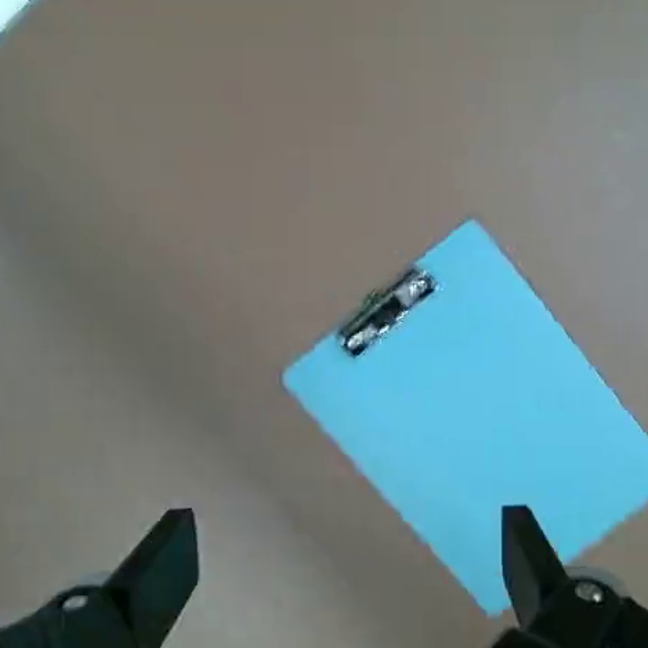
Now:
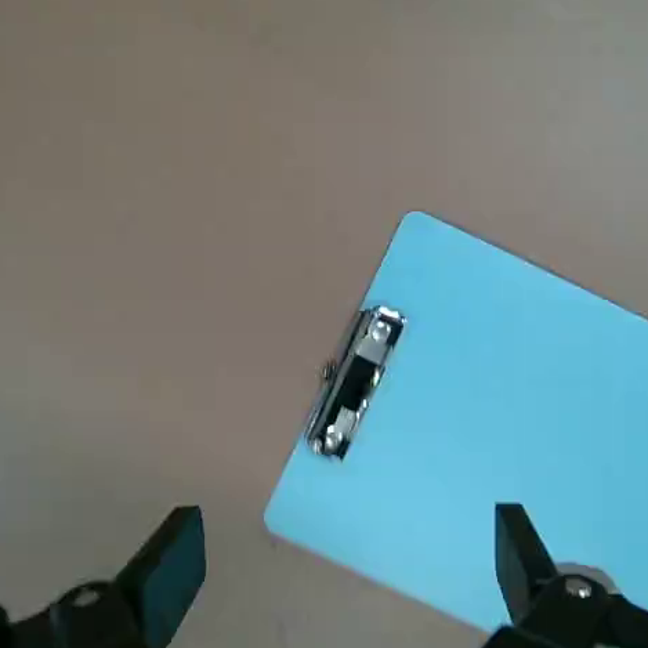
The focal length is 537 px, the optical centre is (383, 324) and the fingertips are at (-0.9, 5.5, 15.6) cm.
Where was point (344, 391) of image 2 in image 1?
[377, 314]
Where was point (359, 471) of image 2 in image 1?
[366, 373]
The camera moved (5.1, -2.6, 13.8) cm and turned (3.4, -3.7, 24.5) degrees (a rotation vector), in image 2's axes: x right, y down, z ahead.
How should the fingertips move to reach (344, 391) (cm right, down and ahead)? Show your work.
Same point in image 1: (377, 314)
Lens distortion: small
Corrected for the turn = (377, 314) rotated by (-3.4, 3.7, -24.5) degrees = (414, 341)
Parallax in x = 414 - 344 = 70 px
Pixels from centre = 414 - 383 = 31 px
Depth = (focal length * move right - pixels from centre * move ahead) / parallax = (537 * 5.1 - 31 * 13.8) / 70 = (2738.7 - 427.8) / 70 = 2310.9 / 70 = 33.0 cm
Right of the camera = (x - centre x) * depth / focal length = (344 - 383) * 33.0 / 537 = -2.4 cm
Down from the camera = (y - centre y) * depth / focal length = (391 - 324) * 33.0 / 537 = 4.1 cm
Offset = (right, down, depth) - fingertips = (-2.4, 4.1, 33.0) - (-0.9, 5.5, 15.6) = (-1.5, -1.4, 17.4) cm
Between the fingers? no
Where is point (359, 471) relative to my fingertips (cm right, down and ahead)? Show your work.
Same point in image 1: (366, 373)
Lens distortion: small
Corrected for the turn = (366, 373) rotated by (-3.4, 3.7, -24.5) degrees = (428, 400)
Parallax in y = 400 - 471 = -71 px
Pixels from centre = 400 - 324 = 76 px
Depth = (focal length * move down - pixels from centre * move ahead) / parallax = (537 * (-2.6) - 76 * 13.8) / (-71) = (-1396.2 - 1048.8) / (-71) = -2445 / (-71) = 34.4 cm
Right of the camera = (x - centre x) * depth / focal length = (359 - 383) * 34.4 / 537 = -1.5 cm
Down from the camera = (y - centre y) * depth / focal length = (471 - 324) * 34.4 / 537 = 9.4 cm
Offset = (right, down, depth) - fingertips = (-1.5, 9.4, 34.4) - (-0.9, 5.5, 15.6) = (-0.6, 3.9, 18.8) cm
Between the fingers? no
